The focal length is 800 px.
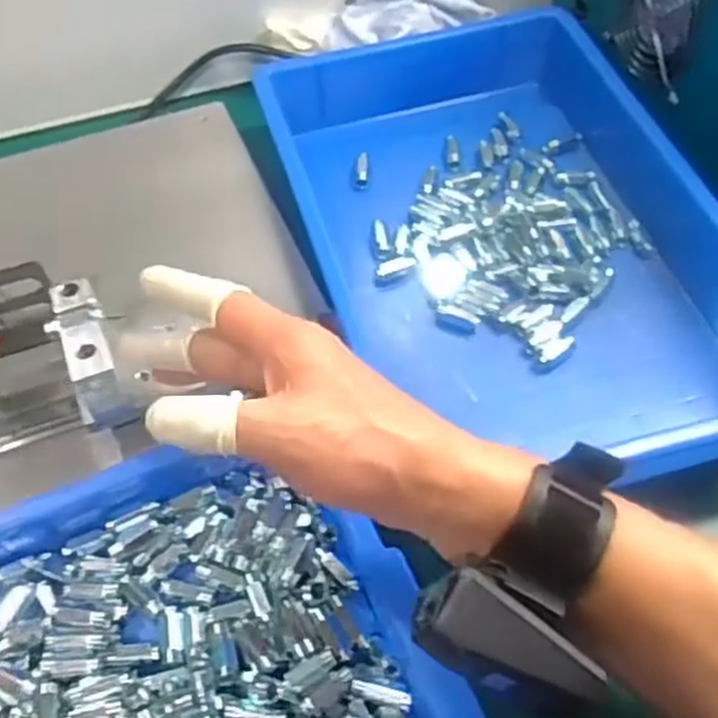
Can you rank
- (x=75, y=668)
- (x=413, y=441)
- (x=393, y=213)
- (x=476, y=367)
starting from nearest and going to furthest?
1. (x=413, y=441)
2. (x=75, y=668)
3. (x=476, y=367)
4. (x=393, y=213)

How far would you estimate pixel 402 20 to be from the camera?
2.004 ft

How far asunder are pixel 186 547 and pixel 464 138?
36.4 centimetres

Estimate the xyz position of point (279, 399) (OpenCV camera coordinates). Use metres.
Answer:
(-0.031, 0.016, 0.310)

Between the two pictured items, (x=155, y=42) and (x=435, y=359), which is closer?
(x=435, y=359)

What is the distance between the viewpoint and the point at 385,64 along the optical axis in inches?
23.73

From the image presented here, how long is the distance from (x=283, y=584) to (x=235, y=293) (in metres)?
0.152

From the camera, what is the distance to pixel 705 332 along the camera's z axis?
1.622 ft

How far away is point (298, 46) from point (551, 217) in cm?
24.7

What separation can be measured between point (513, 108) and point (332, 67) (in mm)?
143

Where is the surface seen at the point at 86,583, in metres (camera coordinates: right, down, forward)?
(-0.139, 0.114, 0.404)

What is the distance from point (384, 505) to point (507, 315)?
23.0 cm

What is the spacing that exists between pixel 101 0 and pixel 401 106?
236mm

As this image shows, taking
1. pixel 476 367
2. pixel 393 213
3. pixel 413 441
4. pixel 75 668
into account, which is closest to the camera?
pixel 413 441

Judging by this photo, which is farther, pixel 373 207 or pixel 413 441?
pixel 373 207

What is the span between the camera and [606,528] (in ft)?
1.000

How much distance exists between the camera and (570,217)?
541 millimetres

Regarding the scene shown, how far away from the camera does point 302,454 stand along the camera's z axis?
0.990 feet

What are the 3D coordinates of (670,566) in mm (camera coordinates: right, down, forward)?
(118, 79, 308)

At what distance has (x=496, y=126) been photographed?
0.604 m

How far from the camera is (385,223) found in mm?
555

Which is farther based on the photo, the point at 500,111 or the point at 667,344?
the point at 500,111

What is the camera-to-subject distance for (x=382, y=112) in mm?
621
